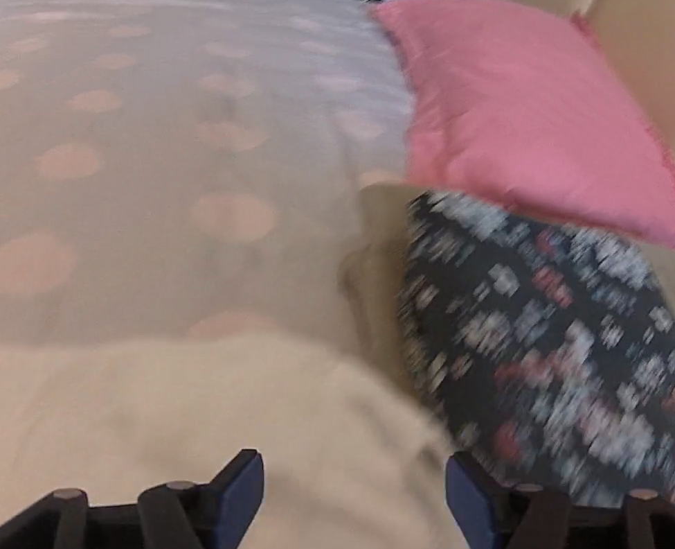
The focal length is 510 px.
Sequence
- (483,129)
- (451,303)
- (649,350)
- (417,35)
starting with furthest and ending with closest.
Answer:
(417,35), (483,129), (649,350), (451,303)

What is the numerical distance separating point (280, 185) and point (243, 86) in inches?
9.68

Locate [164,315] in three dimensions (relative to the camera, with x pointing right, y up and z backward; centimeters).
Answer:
(-12.2, -2.7, -35.4)

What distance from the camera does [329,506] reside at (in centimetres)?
23.2

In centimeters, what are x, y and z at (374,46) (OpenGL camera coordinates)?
(6.9, 44.7, -94.5)

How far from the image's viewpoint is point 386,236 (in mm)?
365

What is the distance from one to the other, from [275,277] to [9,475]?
245 mm

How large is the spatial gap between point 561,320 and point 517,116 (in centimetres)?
36.7

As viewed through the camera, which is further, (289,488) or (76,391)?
(76,391)

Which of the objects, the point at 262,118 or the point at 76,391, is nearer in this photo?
the point at 76,391

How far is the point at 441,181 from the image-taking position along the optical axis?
1.862 ft

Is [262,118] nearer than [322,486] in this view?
No

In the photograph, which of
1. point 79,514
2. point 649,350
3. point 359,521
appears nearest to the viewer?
point 79,514

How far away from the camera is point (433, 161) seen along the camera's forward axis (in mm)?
601

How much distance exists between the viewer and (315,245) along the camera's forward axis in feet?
1.469

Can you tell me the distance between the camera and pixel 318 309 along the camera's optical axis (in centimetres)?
39.3

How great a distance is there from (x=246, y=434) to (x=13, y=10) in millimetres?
1045

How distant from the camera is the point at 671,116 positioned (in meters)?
0.772

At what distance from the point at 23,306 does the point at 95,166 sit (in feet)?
0.624

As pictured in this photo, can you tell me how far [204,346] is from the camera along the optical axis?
0.293m

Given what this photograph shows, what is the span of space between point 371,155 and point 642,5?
0.739 metres

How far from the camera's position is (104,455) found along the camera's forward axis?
0.869 ft

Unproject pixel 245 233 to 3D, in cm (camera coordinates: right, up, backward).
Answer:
(-7.8, 3.5, -43.8)
